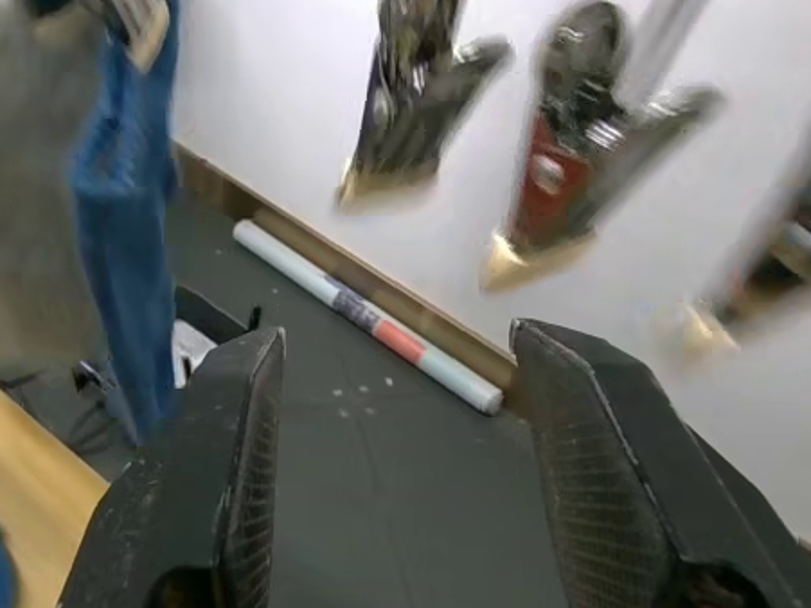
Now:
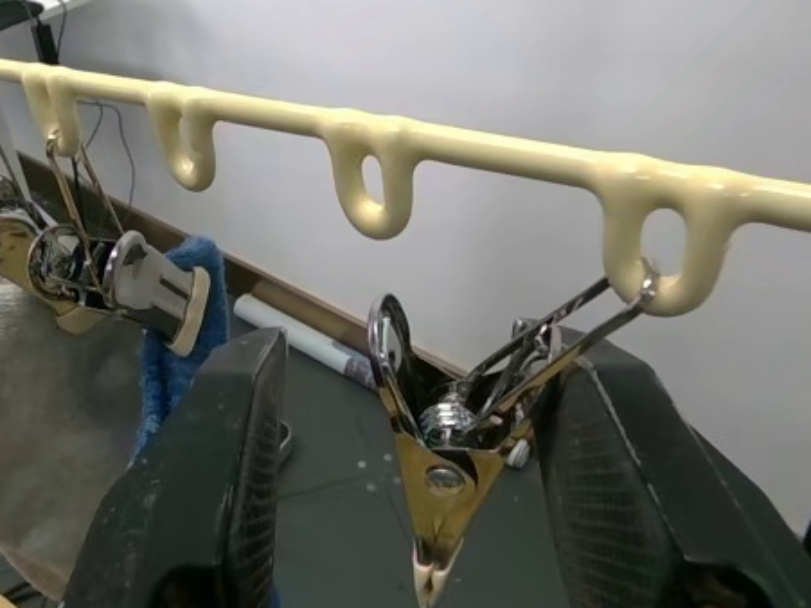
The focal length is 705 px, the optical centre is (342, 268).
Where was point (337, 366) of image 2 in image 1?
[326, 298]
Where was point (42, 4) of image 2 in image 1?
out of view
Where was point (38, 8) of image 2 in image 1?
out of view
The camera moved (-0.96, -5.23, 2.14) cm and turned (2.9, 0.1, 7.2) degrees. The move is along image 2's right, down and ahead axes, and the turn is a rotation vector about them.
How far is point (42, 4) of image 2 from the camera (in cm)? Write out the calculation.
In image 1: out of view, so can't triangulate
Estimated depth ≈ 99.8 cm
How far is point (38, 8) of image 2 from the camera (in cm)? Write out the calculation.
In image 1: out of view, so can't triangulate
Estimated depth ≈ 98.7 cm
